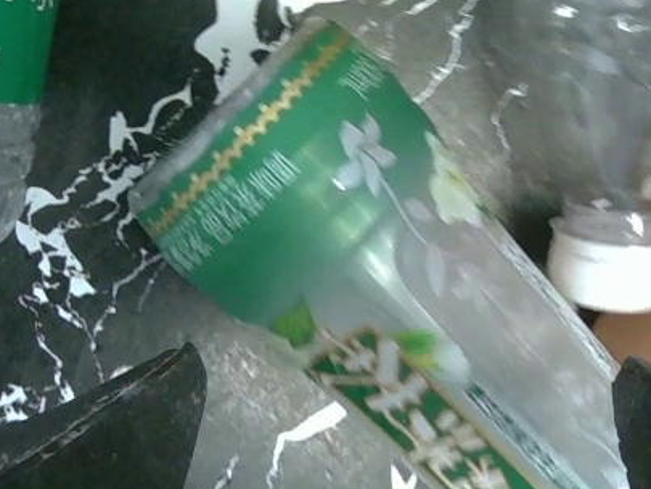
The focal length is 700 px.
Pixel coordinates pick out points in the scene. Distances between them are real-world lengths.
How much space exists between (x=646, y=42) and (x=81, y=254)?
151 mm

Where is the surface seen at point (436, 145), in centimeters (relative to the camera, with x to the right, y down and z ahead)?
(2.4, -2.1, 14.8)

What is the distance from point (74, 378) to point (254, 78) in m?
0.114

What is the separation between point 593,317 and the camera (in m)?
0.213

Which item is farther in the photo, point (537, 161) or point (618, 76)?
point (537, 161)

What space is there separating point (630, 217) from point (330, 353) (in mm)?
83

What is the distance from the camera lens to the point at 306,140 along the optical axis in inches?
5.14

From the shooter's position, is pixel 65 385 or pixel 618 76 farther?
pixel 65 385

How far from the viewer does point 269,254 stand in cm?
13.6

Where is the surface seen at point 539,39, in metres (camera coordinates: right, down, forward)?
(0.052, -0.049, 0.164)

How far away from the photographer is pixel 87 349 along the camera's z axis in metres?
0.203

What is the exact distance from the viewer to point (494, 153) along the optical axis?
20.0 cm

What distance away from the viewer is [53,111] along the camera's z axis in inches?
7.41

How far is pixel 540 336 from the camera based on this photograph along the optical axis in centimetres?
15.3

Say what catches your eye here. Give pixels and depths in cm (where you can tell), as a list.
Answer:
- clear white-capped bottle [621, 102]
- green-labelled plastic bottle [420, 327]: 14.2 cm

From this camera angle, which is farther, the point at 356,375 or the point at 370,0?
the point at 370,0

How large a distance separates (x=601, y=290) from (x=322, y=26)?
0.095 metres

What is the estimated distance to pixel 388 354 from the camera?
0.478ft
